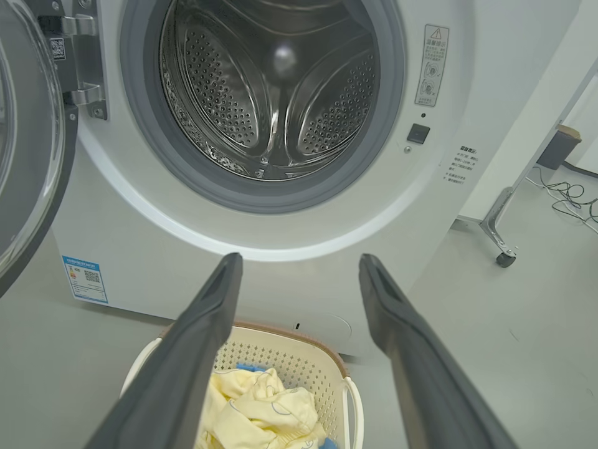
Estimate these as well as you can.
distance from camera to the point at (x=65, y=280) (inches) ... 24.3
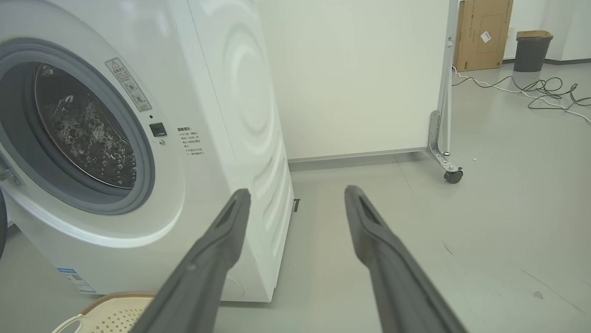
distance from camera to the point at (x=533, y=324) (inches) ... 17.6
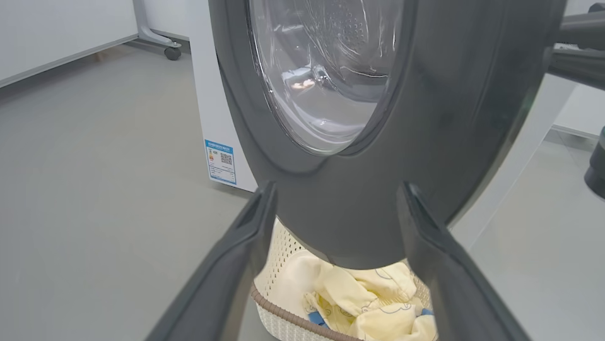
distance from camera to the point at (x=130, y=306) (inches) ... 21.0
